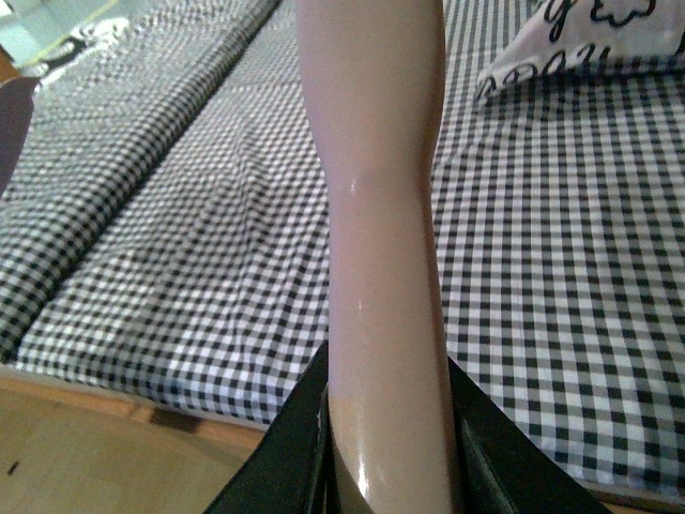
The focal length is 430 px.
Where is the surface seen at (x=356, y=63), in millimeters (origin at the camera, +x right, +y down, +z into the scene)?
(3, -47, 101)

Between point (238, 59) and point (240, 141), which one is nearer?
point (240, 141)

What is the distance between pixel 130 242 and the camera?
712mm

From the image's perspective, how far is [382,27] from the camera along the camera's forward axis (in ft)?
0.335

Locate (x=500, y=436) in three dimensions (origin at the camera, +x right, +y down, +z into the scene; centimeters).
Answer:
(2.6, 2.8, 6.9)

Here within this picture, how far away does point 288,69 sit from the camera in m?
1.002

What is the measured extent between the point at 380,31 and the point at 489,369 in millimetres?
372

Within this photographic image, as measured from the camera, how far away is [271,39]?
3.801ft

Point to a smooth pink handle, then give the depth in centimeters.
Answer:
(375, 214), 9.0 centimeters

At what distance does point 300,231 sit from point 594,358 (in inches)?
15.53

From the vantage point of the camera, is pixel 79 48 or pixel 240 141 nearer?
pixel 240 141

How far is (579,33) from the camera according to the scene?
0.566 m

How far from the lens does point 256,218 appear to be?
0.660m

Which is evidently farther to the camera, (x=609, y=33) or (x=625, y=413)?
(x=609, y=33)

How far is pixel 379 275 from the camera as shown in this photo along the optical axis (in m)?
0.084

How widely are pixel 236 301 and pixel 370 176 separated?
49.3cm

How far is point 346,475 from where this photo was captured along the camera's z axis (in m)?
0.073

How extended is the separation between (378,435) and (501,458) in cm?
2.0
